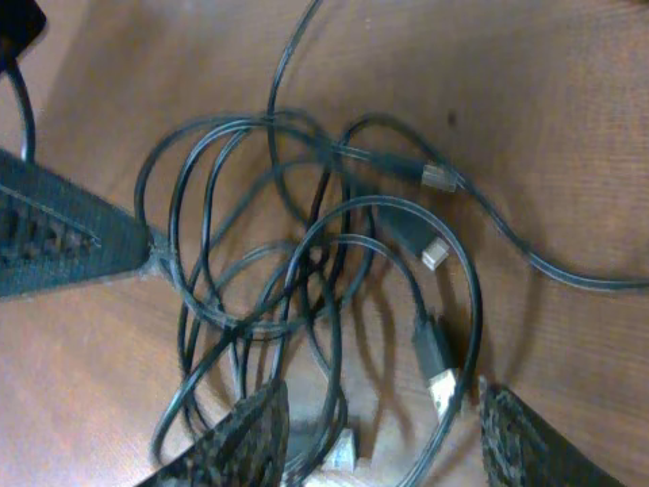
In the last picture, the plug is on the right.
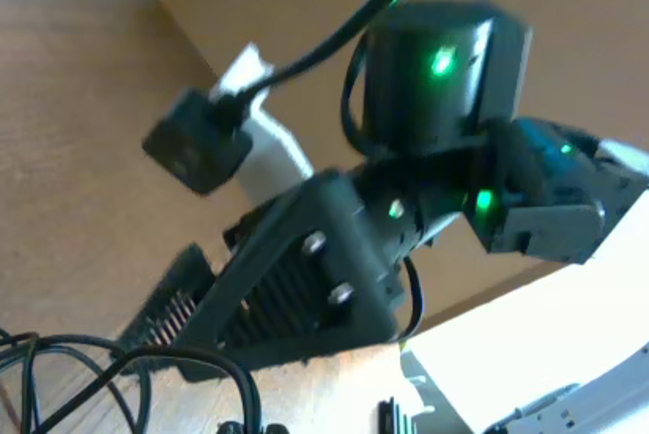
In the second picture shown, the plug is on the left.
